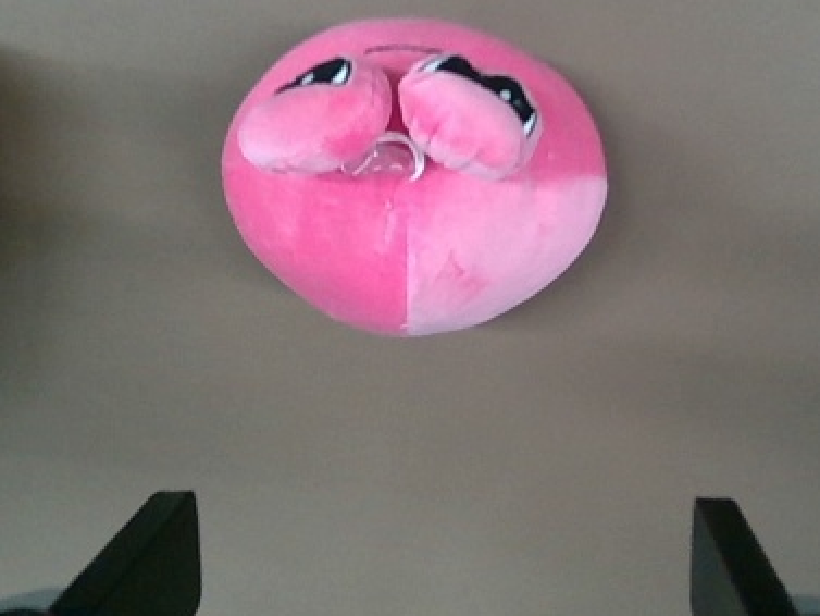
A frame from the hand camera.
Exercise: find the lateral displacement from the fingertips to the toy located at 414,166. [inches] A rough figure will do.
The left-right offset of the toy located at 414,166 with respect to the end effector is 1 in to the left.
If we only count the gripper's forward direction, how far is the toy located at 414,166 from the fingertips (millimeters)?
The along-axis distance from the fingertips to the toy located at 414,166 works out to 194 mm.
